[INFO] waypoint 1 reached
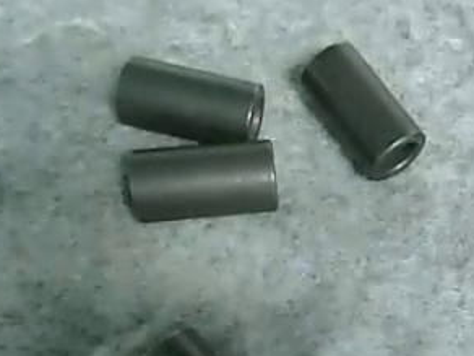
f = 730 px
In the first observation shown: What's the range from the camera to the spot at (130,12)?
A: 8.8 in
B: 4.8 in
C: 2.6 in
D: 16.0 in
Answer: A
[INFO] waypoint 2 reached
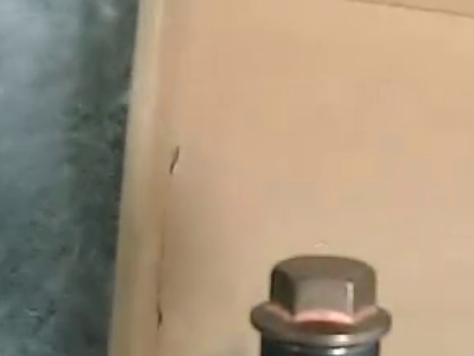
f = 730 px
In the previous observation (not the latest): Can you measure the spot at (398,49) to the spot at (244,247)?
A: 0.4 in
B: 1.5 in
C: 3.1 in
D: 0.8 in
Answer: C
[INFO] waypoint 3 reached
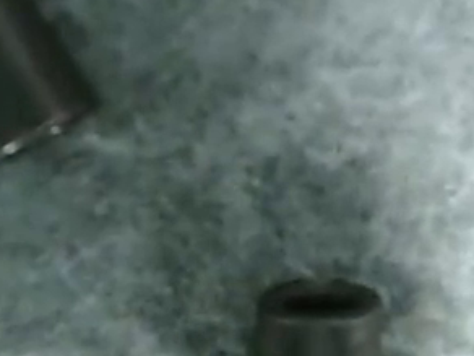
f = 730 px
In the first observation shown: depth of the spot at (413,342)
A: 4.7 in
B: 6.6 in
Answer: B
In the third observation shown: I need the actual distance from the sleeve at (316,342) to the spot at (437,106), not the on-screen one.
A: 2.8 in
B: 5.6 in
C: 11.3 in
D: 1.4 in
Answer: D
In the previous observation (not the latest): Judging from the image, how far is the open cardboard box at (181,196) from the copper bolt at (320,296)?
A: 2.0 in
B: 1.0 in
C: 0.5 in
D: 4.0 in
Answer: D
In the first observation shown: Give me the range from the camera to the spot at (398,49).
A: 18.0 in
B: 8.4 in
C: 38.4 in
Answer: B
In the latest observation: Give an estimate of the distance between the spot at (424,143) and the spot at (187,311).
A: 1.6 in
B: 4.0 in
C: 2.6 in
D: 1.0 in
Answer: A
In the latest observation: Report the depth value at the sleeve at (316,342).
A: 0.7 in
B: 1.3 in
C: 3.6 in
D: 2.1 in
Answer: C
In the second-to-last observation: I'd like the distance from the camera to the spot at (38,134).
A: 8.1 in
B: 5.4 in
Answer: A
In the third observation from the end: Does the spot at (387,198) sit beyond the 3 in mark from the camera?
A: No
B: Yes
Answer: B
